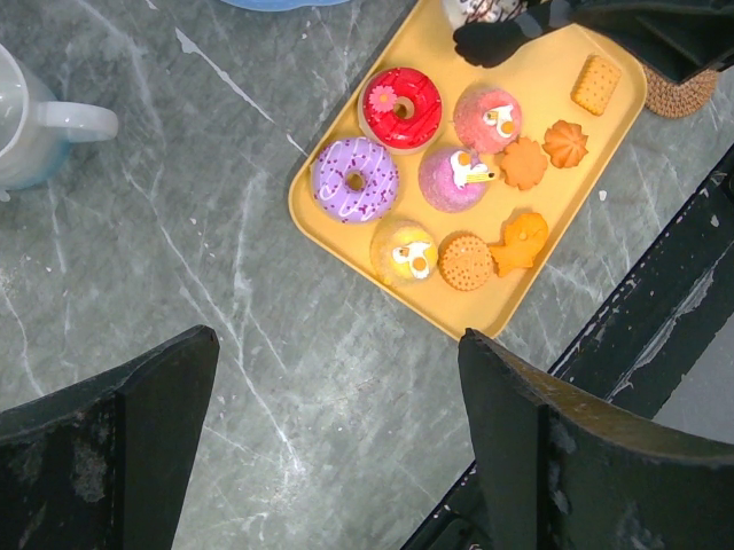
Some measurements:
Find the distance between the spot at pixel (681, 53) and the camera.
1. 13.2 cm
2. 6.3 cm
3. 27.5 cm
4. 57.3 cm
3.
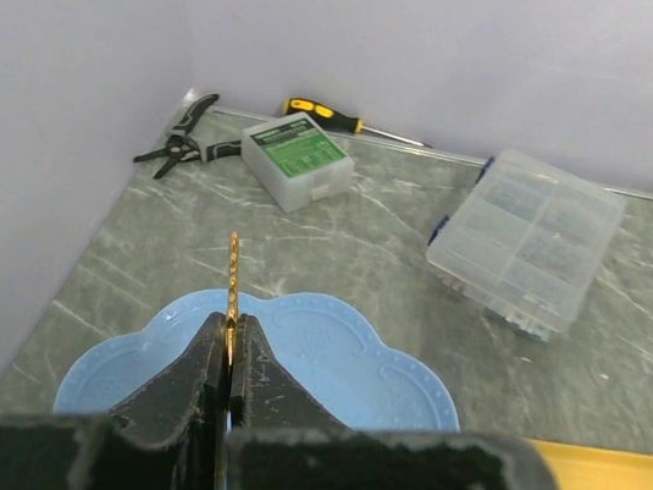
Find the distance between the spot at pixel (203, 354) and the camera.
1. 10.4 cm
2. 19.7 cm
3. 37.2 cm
1.
